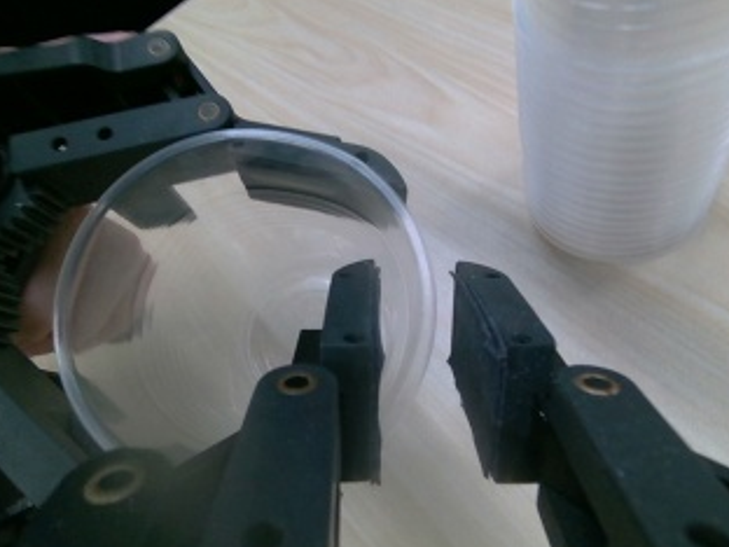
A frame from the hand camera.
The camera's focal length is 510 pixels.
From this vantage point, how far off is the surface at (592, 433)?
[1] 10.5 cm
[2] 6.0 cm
[2] 6.0 cm

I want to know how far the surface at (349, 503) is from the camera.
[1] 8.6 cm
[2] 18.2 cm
[2] 18.2 cm

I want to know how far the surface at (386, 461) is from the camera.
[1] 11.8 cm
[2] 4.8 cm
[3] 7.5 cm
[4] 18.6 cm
[4] 18.6 cm

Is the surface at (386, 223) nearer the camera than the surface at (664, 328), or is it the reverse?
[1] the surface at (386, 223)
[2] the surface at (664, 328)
[1] the surface at (386, 223)

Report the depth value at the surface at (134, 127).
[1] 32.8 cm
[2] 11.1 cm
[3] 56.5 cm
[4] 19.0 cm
[2] 11.1 cm

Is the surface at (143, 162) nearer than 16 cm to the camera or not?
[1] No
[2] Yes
[2] Yes

